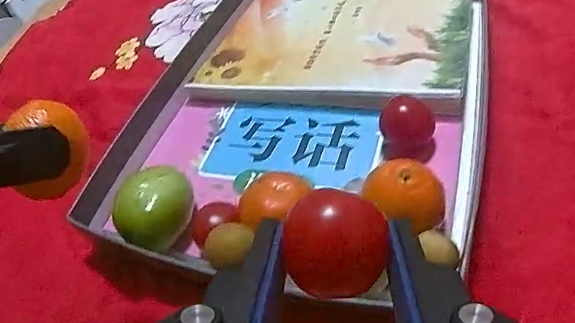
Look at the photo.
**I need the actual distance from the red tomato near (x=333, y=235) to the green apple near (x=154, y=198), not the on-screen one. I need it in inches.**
Roughly 6in in a straight line.

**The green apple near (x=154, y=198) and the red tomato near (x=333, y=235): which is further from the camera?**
That would be the green apple.

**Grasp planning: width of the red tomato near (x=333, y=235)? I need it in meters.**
Best guess: 0.03m.

